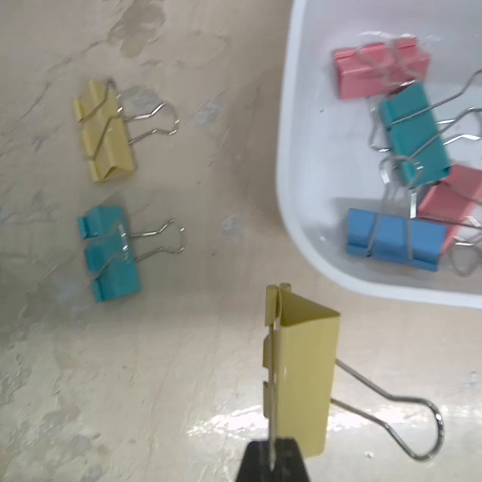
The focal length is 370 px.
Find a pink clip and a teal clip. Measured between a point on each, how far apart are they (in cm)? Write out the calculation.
Pink clip: at (401, 62), depth ≈ 21.4 cm
Teal clip: at (112, 261), depth ≈ 21.5 cm
Gap in the image plane ≈ 19.7 cm
Depth gap = 21.5 − 21.4 = 0.1 cm
Straight-line distance = √(gap in the image plane² + depth gap²) = √(19.7² + 0.1²) = 19.7 cm
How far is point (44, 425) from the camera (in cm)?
22.2
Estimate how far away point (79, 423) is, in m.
0.22
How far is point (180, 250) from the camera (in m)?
0.23
